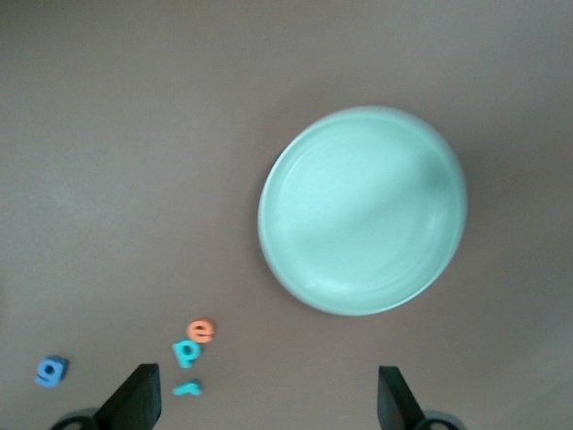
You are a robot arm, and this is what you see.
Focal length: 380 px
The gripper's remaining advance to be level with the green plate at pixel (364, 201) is 0.227 m.
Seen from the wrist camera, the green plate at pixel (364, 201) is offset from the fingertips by 0.080 m right.
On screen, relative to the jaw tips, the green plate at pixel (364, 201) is higher.
